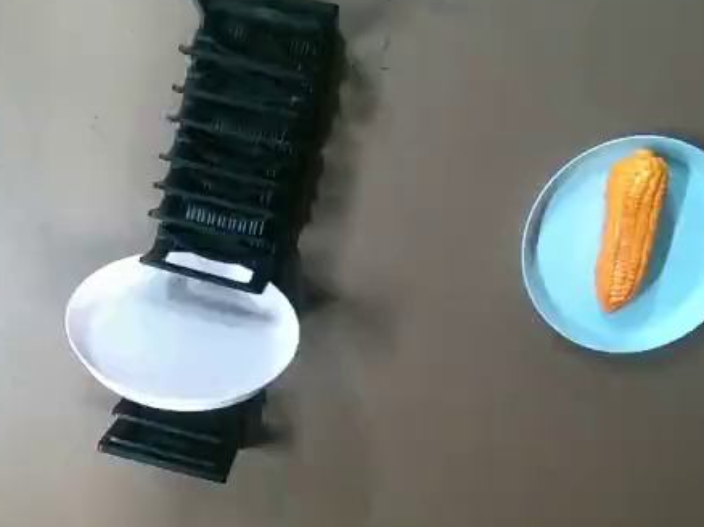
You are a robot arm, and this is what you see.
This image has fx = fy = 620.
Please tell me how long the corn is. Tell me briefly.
It's 0.128 m long.

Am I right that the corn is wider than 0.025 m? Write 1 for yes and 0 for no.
1

